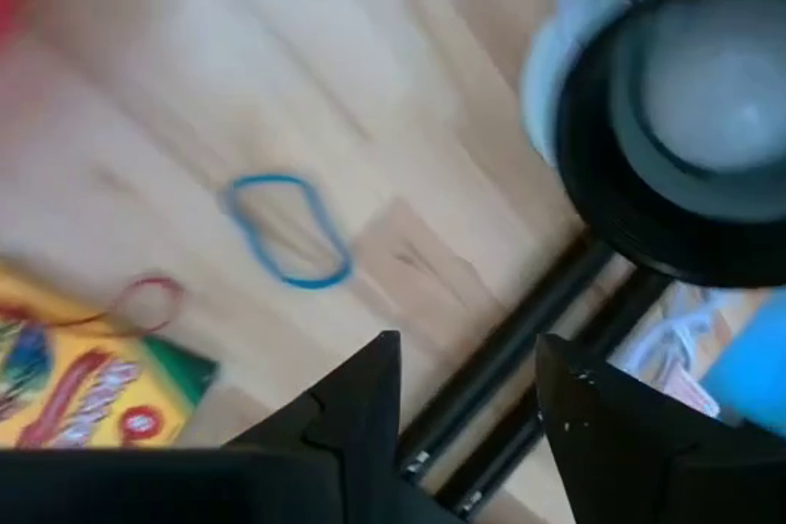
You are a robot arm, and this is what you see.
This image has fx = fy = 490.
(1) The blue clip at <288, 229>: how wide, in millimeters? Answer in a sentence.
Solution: The width across the blue clip at <288, 229> works out to 42 mm.
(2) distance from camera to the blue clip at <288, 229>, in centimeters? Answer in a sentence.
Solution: In this image, the depth of the blue clip at <288, 229> is roughly 24.2 cm.
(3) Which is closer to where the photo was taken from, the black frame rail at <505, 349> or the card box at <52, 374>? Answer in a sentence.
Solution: Of the black frame rail at <505, 349> and the card box at <52, 374>, the one in front from the camera's view is the card box.
